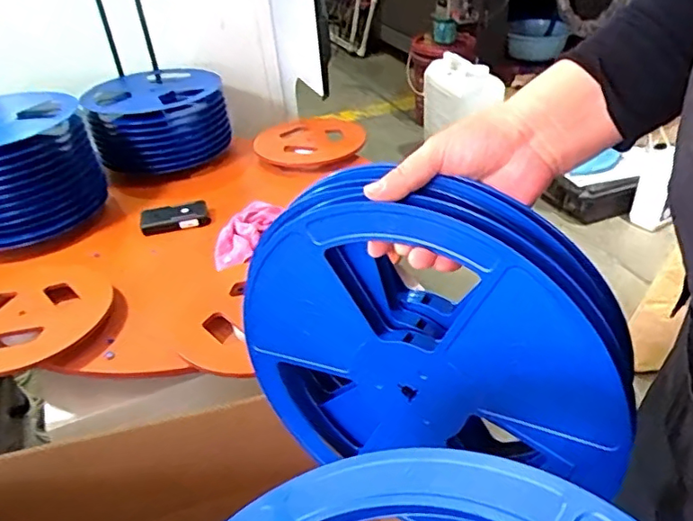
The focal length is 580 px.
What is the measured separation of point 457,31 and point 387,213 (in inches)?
90.17

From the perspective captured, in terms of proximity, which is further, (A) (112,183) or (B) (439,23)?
(B) (439,23)

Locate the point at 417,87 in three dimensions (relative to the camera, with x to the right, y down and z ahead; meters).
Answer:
(0.306, -0.735, 2.519)

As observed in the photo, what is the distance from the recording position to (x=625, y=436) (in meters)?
0.376

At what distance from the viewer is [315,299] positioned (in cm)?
47.4

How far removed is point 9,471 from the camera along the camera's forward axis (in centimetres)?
63.4

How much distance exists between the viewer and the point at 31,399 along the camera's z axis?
139.8cm

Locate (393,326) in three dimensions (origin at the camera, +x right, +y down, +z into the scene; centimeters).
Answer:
(3.9, 5.4, 47.2)

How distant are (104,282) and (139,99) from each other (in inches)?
19.95

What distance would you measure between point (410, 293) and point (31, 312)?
0.717 meters

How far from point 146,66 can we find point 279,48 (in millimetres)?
341

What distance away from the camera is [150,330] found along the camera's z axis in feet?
3.061

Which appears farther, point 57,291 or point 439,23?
point 439,23

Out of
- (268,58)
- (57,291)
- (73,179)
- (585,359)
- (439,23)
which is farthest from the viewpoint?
(439,23)

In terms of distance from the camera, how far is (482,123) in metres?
0.381

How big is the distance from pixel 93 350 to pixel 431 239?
694 mm

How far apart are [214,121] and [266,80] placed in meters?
0.312

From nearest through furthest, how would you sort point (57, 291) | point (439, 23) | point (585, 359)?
point (585, 359) → point (57, 291) → point (439, 23)

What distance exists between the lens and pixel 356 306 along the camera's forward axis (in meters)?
0.459

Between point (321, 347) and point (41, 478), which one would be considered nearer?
point (321, 347)

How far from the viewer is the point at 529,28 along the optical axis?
255.5 cm

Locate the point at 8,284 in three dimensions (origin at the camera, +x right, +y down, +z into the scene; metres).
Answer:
(-0.572, 0.042, 1.005)

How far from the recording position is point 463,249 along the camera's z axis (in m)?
0.377
